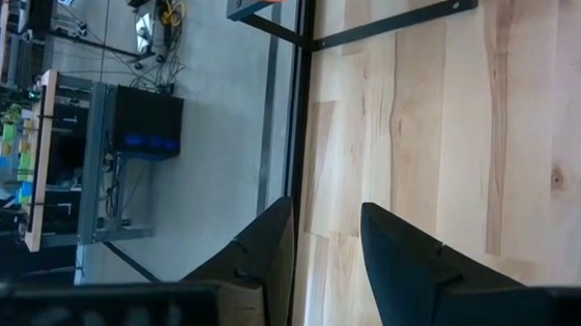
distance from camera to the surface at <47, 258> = 3.92 m
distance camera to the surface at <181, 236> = 2.47 m
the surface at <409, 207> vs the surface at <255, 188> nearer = the surface at <409, 207>
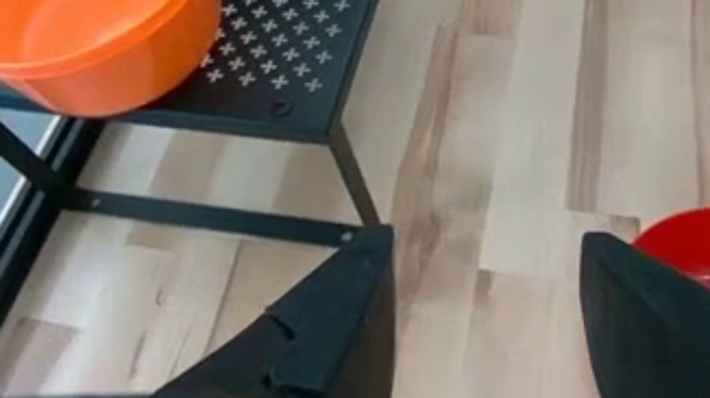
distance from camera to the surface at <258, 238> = 0.44 m
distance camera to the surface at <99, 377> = 0.42 m
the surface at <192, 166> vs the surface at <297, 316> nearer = the surface at <297, 316>
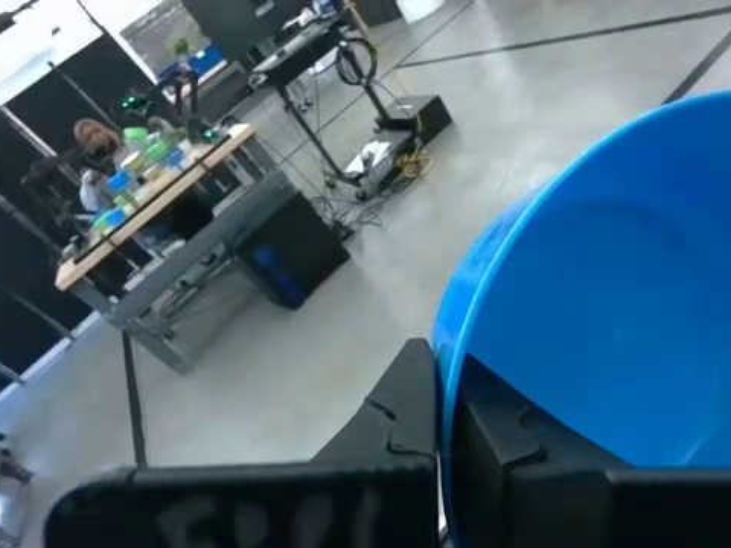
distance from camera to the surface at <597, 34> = 3.11 m
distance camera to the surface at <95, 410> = 3.15 m
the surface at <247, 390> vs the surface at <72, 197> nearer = the surface at <247, 390>
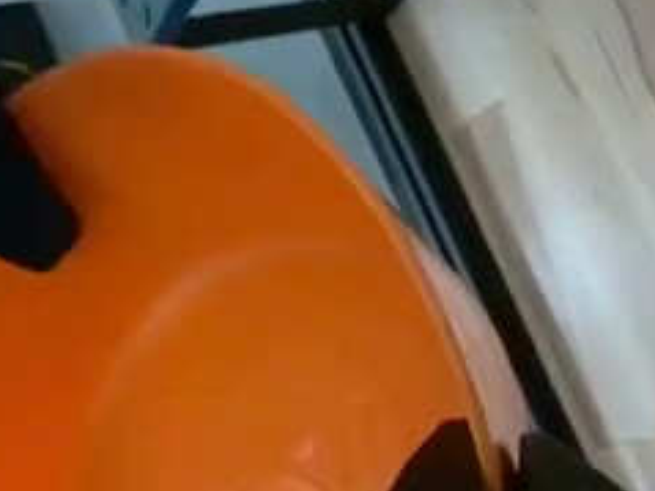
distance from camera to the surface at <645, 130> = 0.35 m
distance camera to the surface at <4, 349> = 0.16 m
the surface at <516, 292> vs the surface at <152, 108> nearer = the surface at <152, 108>
